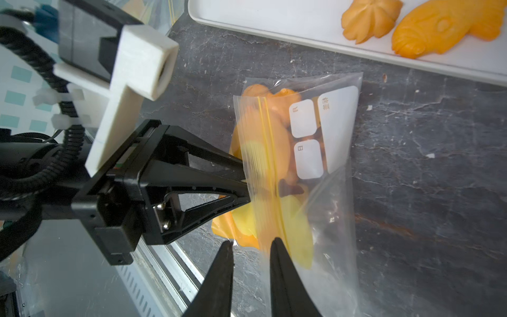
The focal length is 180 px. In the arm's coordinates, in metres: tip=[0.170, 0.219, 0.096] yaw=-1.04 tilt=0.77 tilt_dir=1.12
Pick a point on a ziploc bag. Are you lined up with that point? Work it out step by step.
Ziploc bag: at (294, 129)
Where the gripper would land if lowered straight down: (284, 230)
Gap right in the image ≈ 0.009 m
Gap up in the image ≈ 0.083 m
Image right, in the arm's axes = (cos(yaw), sin(yaw)) = (cos(-1.04), sin(-1.04)) = (0.506, -0.862)
Image up, in the arm's axes = (-sin(yaw), cos(yaw)) = (0.862, 0.506)
Move = gap right × image right + gap up × image up = 0.009 × (0.506, -0.862) + 0.083 × (0.862, 0.506) = (0.076, 0.034) m
New position = tip + move = (0.170, 0.219) + (0.076, 0.034) = (0.246, 0.253) m
Distance to move = √(0.076² + 0.034²) = 0.083 m
Lined up (within 0.02 m)? 0.083 ≥ 0.02, so no
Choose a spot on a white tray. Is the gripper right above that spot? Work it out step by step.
White tray: at (305, 22)
Where the gripper would land if lowered straight down: (284, 230)
Gap right in the image ≈ 0.021 m
Gap up in the image ≈ 0.192 m
Image right, in the arm's axes = (cos(yaw), sin(yaw)) = (cos(-1.04), sin(-1.04)) = (0.506, -0.862)
Image up, in the arm's axes = (-sin(yaw), cos(yaw)) = (0.862, 0.506)
Move = gap right × image right + gap up × image up = 0.021 × (0.506, -0.862) + 0.192 × (0.862, 0.506) = (0.176, 0.079) m
New position = tip + move = (0.170, 0.219) + (0.176, 0.079) = (0.346, 0.298) m
Distance to move = √(0.176² + 0.079²) = 0.193 m
Lined up (within 0.02 m)? 0.193 ≥ 0.02, so no
